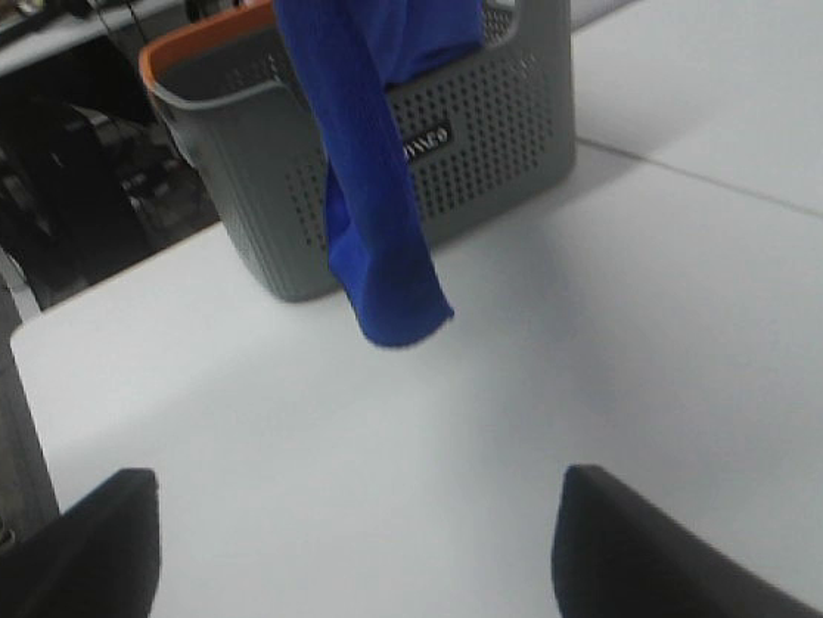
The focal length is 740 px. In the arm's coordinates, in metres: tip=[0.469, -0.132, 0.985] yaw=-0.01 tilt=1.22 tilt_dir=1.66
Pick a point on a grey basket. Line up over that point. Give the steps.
Grey basket: at (474, 148)
Going straight down, the gripper lands: below the picture
Gap right in the picture ≈ 0.051 m
Gap up in the picture ≈ 0.409 m
Picture right, in the arm's axes = (cos(yaw), sin(yaw)) = (cos(-0.01), sin(-0.01)) = (1.000, -0.010)
Picture up, in the arm's axes = (-sin(yaw), cos(yaw)) = (0.010, 1.000)
Move = gap right · picture right + gap up · picture up = 0.051 · (1.000, -0.010) + 0.409 · (0.010, 1.000) = (0.055, 0.408) m
New position = tip + move = (0.469, -0.132) + (0.055, 0.408) = (0.524, 0.276) m
Distance to move = √(0.055² + 0.408²) = 0.412 m
Lined up before the move (within 0.02 m)? 0.412 ≥ 0.02, so no
